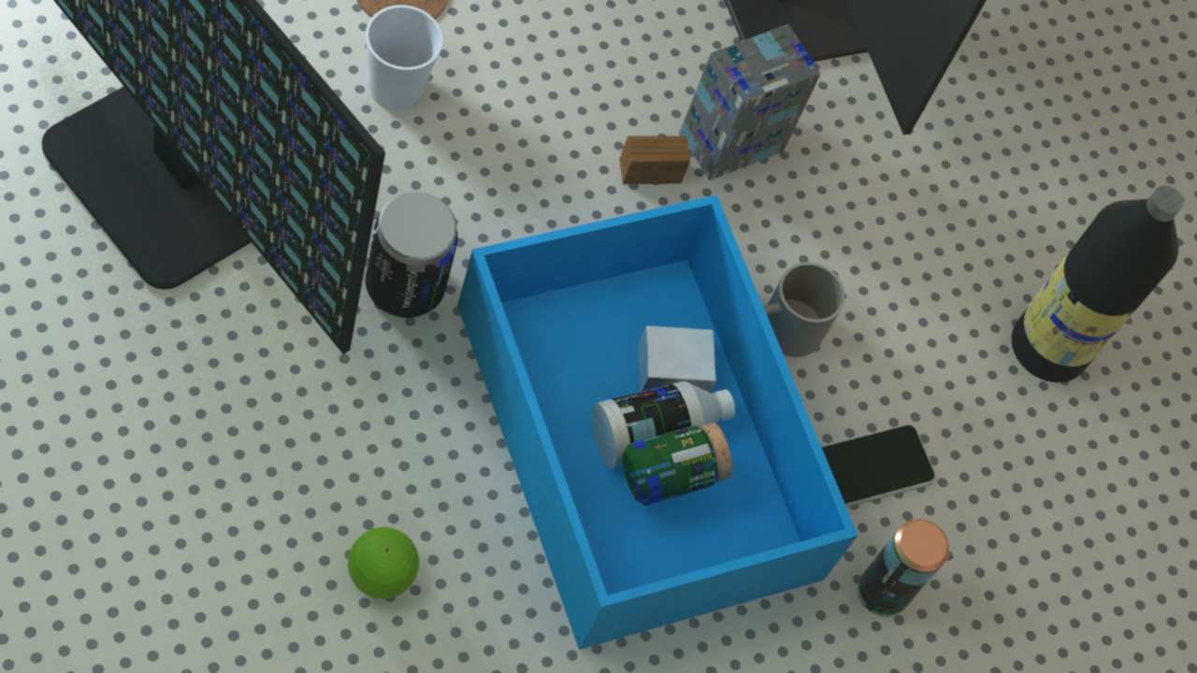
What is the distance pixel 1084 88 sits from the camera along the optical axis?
2.529m

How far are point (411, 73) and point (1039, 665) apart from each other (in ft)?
2.842

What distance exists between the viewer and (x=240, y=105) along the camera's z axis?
197.3cm

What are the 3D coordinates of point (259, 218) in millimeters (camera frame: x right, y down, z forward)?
(-319, -111, 2093)

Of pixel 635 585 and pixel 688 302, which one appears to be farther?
pixel 688 302

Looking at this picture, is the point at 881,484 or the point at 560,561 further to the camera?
the point at 881,484

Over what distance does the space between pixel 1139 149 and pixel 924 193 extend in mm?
271

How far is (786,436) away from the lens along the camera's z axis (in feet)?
7.151

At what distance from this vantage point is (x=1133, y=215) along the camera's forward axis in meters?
2.121

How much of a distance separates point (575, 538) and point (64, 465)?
19.43 inches

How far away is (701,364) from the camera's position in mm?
2230

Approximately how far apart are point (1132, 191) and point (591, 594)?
844 mm

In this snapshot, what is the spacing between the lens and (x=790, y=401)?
2.150 meters

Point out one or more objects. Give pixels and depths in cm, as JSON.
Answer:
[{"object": "monitor", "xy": [221, 151], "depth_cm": 207.8}, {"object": "box", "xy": [676, 357], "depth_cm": 222.8}]

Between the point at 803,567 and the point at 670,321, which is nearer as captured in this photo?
the point at 803,567

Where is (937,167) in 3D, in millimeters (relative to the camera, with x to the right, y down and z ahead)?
(372, -185, 2444)

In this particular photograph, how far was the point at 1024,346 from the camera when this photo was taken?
2.330m

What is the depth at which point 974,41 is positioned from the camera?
253.1cm
